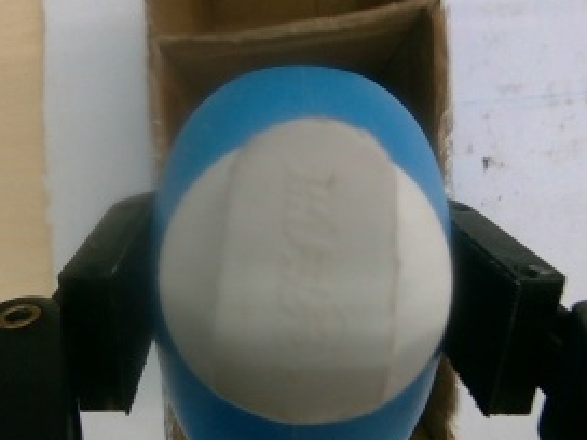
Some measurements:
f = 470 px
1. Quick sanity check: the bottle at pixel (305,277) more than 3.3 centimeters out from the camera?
yes
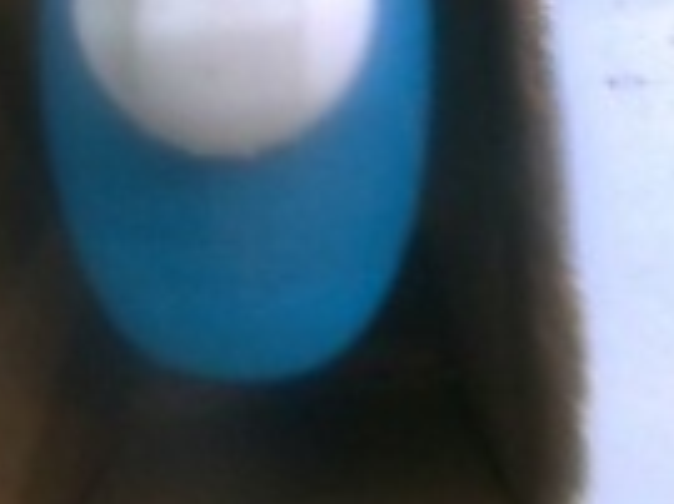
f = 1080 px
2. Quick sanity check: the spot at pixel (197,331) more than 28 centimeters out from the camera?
no
